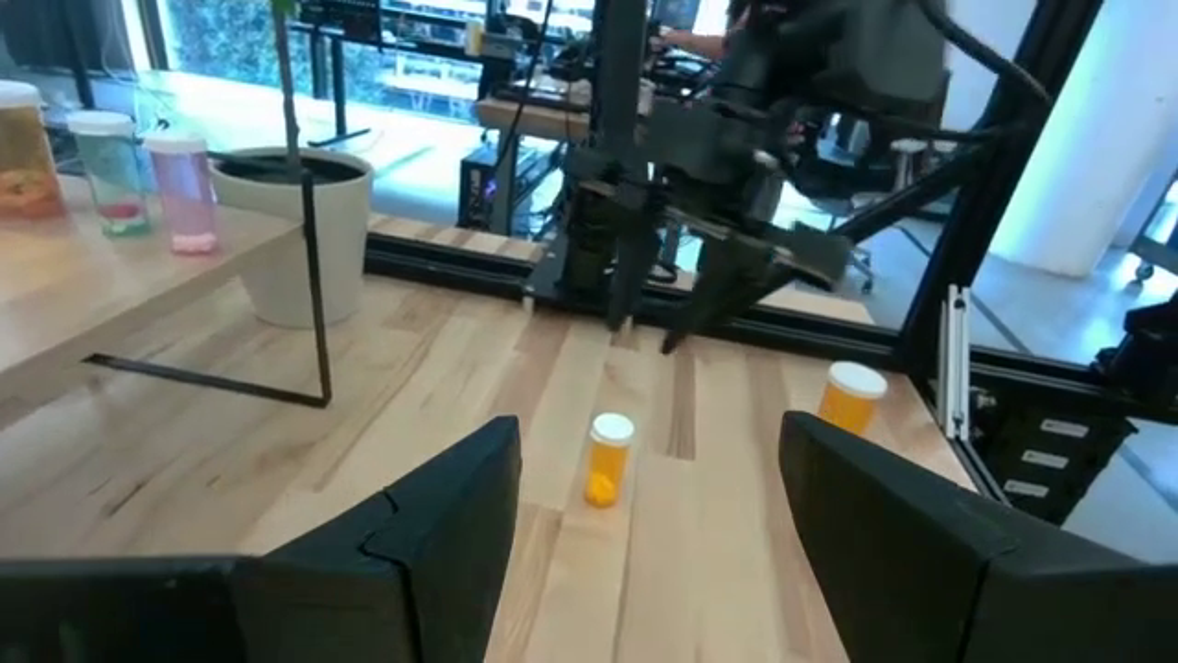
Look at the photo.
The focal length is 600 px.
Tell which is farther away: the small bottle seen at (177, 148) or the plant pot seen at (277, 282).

The plant pot.

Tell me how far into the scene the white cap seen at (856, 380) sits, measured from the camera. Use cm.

Approximately 47.5 cm.

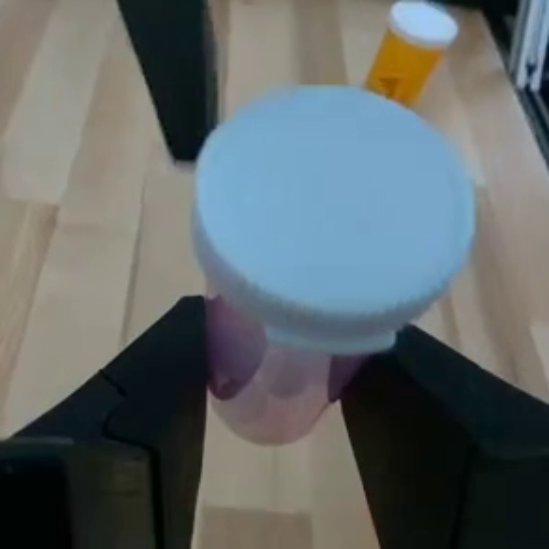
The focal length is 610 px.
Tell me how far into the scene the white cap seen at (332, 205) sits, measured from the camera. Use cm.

Approximately 5.6 cm.

